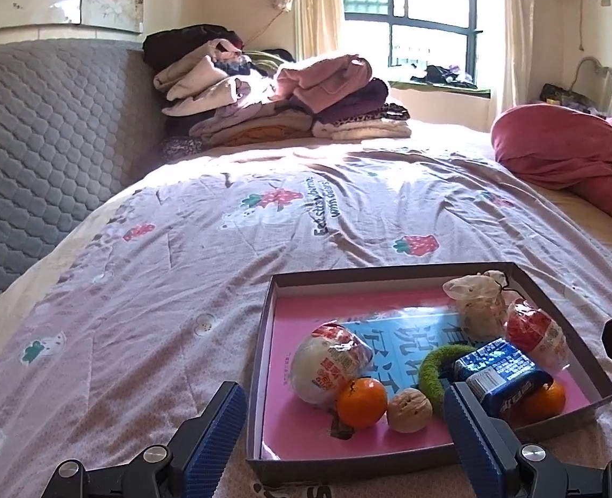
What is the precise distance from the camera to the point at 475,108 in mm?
2520

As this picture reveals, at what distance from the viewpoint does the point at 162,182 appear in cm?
80.4

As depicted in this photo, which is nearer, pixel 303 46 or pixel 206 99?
pixel 206 99

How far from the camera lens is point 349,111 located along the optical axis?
1.145m

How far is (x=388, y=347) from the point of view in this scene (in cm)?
29.1

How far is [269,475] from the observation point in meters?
0.179

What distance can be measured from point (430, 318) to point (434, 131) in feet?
4.001

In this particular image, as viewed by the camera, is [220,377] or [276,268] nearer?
[220,377]

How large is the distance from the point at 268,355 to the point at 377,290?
14.9cm

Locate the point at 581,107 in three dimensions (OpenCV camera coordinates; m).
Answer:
(2.386, -1.438, 2.022)

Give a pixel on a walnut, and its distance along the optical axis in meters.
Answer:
(410, 410), 0.198 meters

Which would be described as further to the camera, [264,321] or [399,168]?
[399,168]

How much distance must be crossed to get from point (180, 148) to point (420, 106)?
2.183m

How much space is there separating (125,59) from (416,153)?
3.720ft

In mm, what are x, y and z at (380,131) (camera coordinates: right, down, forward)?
(265, -445, 1165)

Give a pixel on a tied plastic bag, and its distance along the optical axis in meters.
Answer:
(476,299), 0.285 meters

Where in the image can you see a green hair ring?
(436, 369)

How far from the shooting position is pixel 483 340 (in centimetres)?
27.6

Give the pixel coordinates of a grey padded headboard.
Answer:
[16,146]

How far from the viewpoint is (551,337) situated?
21.2 cm

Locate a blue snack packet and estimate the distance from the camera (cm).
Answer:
(500,374), 19.2 cm

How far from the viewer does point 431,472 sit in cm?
17.7

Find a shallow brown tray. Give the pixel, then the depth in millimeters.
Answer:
(348, 468), 171 millimeters
